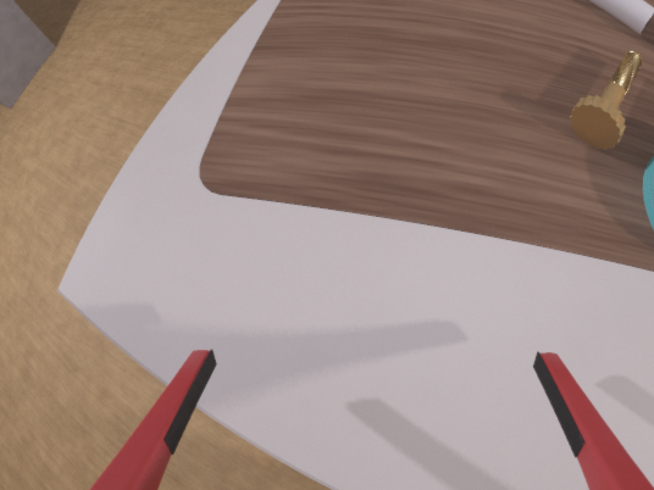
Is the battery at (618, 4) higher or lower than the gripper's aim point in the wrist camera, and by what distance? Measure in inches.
5.7 up
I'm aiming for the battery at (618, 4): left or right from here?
right
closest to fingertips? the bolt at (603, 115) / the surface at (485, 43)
bolt at (603, 115)
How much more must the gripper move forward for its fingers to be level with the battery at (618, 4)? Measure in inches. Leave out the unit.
4.7
